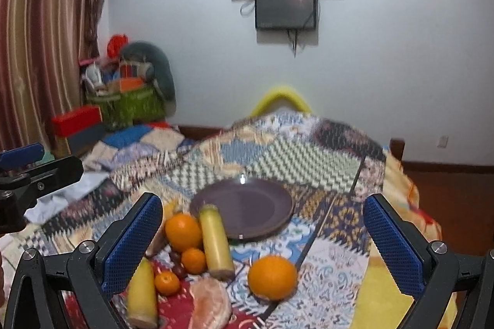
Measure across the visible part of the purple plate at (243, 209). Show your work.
Physical size: about 18.6 cm
Edges: (190, 212), (293, 208)
Size in the image = sqrt((293 - 190)^2 + (212 - 208)^2) = 103 px
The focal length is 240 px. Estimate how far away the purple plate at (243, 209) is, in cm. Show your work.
Distance = focal length * physical size / size in the image = 240 * 18.6 / 103 = 43.3 cm
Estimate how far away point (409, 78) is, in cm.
134.8
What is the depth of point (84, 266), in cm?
5.3
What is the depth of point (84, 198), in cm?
44.5
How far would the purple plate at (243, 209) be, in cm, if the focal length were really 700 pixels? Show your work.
Distance = focal length * physical size / size in the image = 700 * 18.6 / 103 = 126.4 cm
